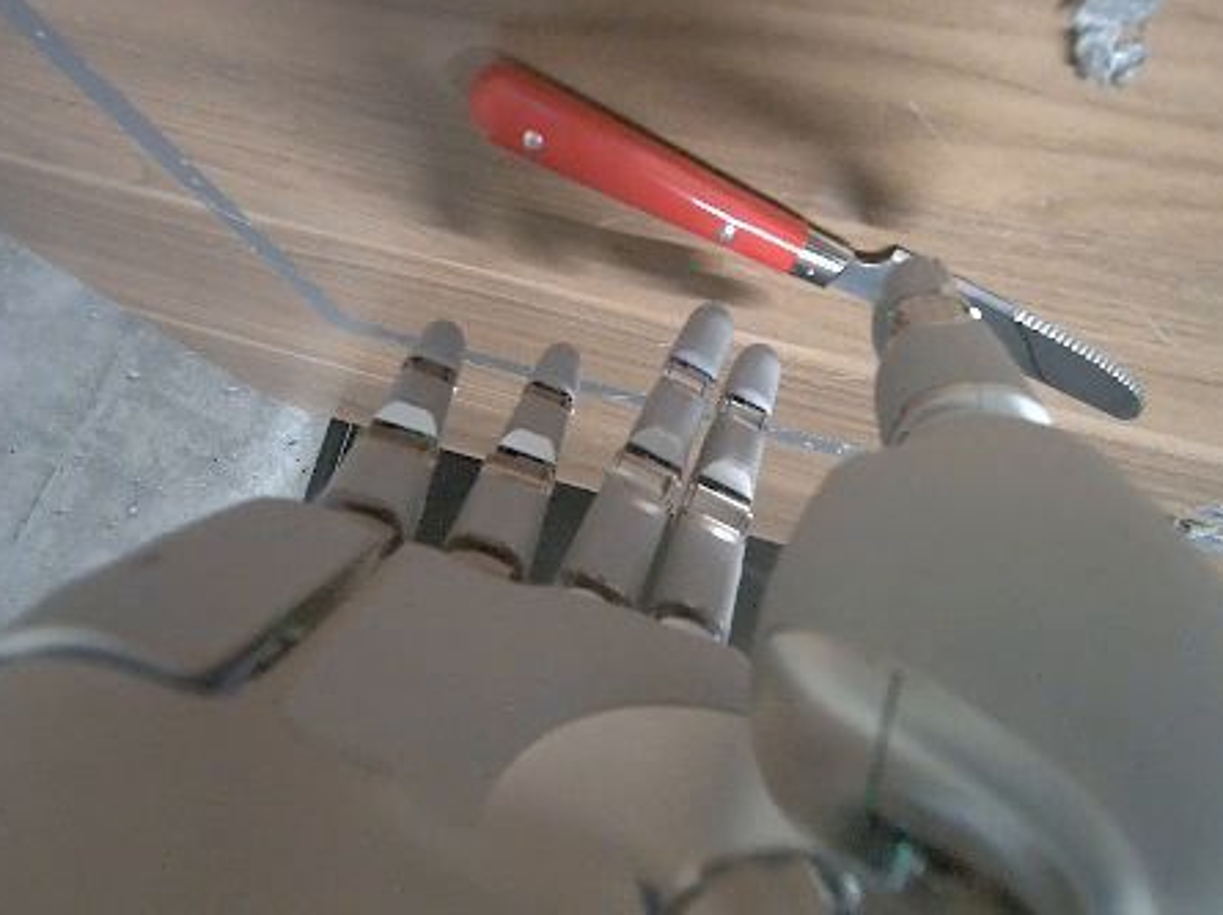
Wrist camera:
### How long is the smooth red handle from one end to the other, in millimeters?
approx. 87 mm

